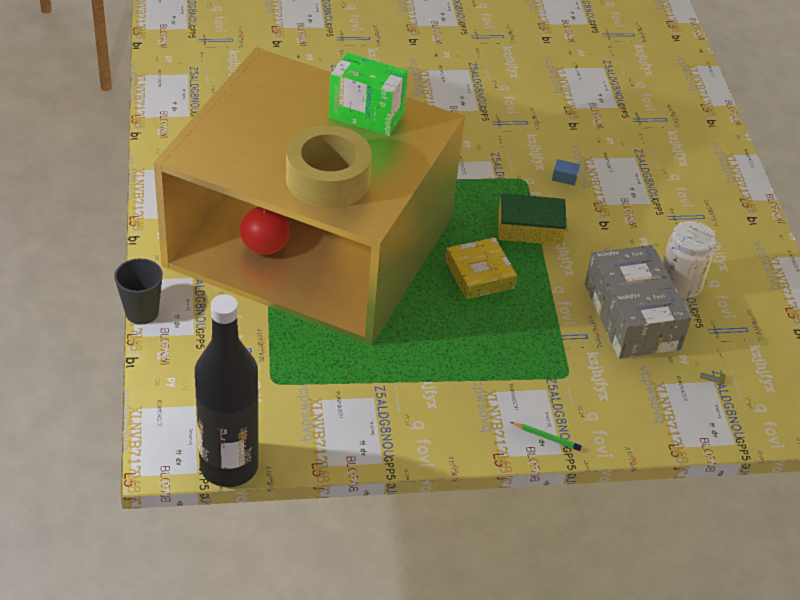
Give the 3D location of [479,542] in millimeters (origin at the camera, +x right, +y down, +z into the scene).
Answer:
(154, 470, 2728)

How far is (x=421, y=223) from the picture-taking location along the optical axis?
6.583ft

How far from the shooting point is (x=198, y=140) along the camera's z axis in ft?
6.406

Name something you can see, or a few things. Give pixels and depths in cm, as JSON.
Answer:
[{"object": "box", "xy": [367, 93], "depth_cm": 194.8}, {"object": "pencil", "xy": [548, 436], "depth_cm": 188.1}]

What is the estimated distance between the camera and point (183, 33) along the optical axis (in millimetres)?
2452

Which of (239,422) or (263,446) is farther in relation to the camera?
(263,446)

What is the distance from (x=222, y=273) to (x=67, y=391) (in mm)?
1000

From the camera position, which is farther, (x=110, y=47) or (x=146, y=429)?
(x=110, y=47)

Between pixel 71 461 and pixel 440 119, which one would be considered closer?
pixel 440 119

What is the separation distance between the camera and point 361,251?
2093 millimetres

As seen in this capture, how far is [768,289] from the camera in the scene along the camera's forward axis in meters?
2.114

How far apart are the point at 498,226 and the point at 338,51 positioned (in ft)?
1.645

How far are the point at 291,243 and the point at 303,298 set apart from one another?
114 millimetres

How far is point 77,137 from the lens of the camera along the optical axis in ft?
11.372

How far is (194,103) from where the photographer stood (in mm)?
2322

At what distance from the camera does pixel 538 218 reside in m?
2.126

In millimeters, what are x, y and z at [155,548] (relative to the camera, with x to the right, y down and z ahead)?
(-463, 471, 2668)

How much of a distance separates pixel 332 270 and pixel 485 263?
0.225 metres
